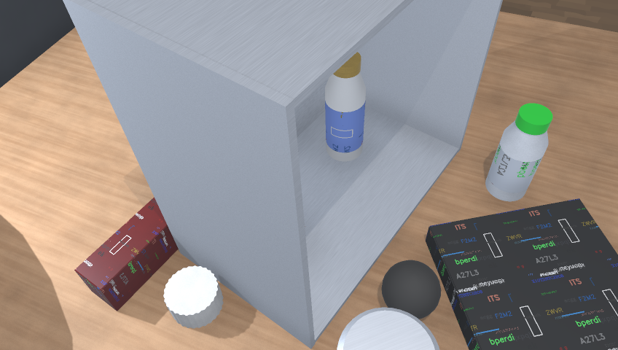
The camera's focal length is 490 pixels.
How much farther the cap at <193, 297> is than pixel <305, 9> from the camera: 17.5 cm.
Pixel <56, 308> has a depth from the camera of 47.2 cm.
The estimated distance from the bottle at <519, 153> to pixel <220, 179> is 30.6 cm.
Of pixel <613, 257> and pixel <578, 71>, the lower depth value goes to pixel <613, 257>.
